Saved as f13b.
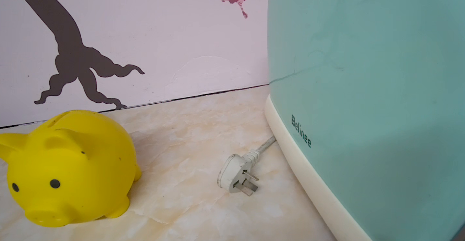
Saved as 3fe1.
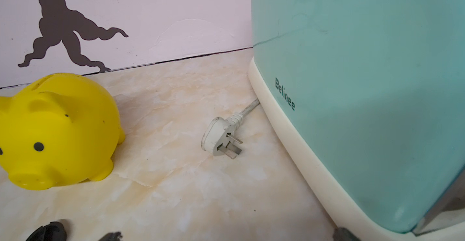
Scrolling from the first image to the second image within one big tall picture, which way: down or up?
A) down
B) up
A
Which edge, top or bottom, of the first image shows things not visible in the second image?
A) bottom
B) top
B
